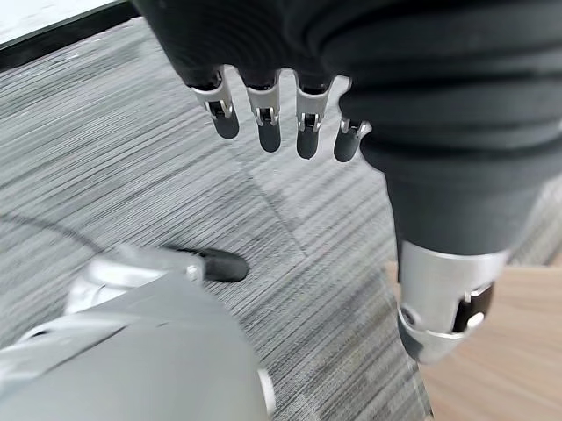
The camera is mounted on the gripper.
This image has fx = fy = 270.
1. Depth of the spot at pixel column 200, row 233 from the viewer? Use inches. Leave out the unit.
22.7
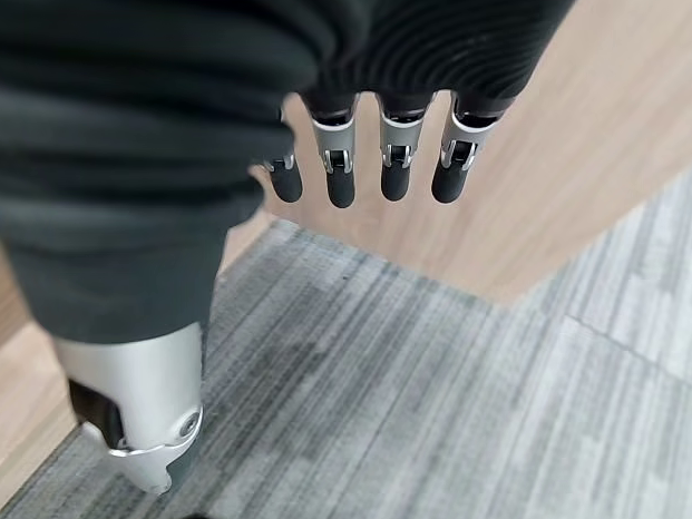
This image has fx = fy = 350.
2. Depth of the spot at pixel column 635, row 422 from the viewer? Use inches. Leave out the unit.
21.4
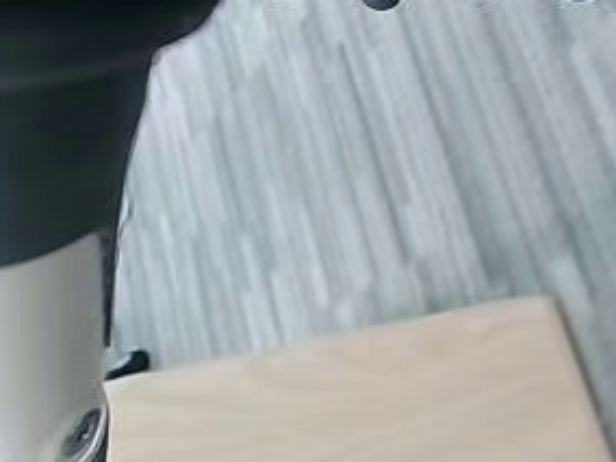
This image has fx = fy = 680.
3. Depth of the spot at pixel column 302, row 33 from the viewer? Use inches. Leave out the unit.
42.1
